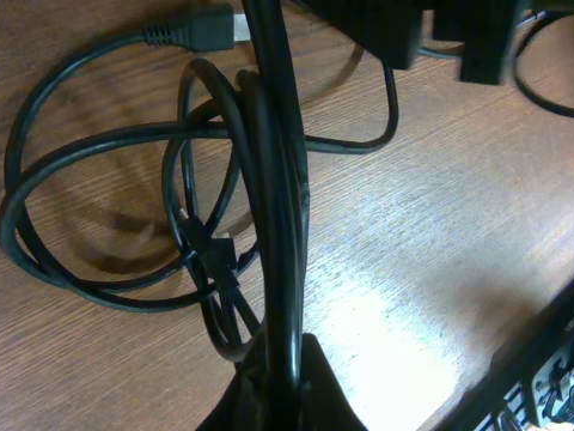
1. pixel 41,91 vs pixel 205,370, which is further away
pixel 205,370
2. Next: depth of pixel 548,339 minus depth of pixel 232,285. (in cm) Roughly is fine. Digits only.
19
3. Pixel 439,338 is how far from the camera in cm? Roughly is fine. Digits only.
32
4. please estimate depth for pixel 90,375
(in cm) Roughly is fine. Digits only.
19
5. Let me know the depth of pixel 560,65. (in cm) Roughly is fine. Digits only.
37
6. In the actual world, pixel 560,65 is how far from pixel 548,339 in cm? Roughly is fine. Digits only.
27
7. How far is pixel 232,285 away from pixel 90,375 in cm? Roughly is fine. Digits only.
8
